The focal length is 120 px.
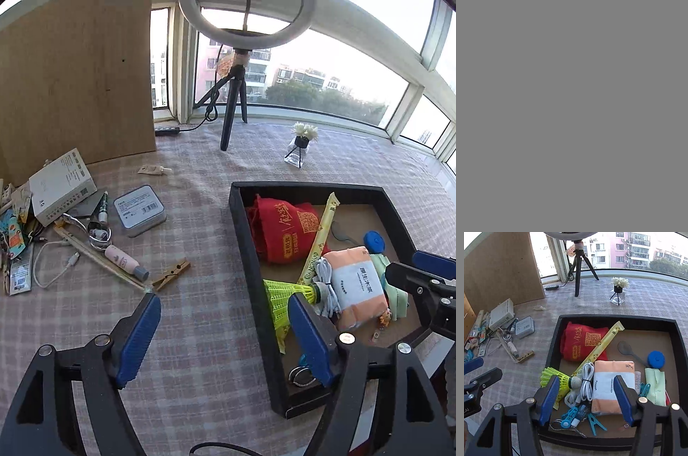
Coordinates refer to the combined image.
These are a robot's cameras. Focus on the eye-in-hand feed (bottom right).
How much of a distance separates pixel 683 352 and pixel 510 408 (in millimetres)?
348

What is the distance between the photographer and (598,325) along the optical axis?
0.326m

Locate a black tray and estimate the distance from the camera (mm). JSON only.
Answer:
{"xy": [555, 337], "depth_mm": 298}

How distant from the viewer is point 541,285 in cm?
44.3

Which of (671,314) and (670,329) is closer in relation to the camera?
(670,329)

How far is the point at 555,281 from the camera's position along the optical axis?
1.758ft

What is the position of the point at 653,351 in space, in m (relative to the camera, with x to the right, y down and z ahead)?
(0.198, 0.019, 0.256)

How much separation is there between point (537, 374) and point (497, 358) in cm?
19.8

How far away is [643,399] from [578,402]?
0.175 m

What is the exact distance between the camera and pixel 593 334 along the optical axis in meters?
0.283

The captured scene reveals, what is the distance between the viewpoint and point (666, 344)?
0.270 m

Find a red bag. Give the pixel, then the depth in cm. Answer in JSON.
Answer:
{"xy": [583, 340], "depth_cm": 27.4}

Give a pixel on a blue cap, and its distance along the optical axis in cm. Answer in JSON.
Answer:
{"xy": [655, 359], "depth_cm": 24.5}

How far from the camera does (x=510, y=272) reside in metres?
0.386

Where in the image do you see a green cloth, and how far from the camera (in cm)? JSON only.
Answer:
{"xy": [656, 386], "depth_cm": 21.0}

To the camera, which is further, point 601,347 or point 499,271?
point 499,271

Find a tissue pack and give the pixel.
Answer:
(612, 385)

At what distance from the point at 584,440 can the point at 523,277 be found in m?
0.574

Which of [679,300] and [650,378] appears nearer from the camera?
[650,378]

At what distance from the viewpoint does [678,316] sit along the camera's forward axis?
31.0 centimetres

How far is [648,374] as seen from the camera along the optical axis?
0.762ft

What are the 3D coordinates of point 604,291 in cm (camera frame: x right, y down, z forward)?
(10.9, -21.3, 43.3)

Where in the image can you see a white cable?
(586, 382)
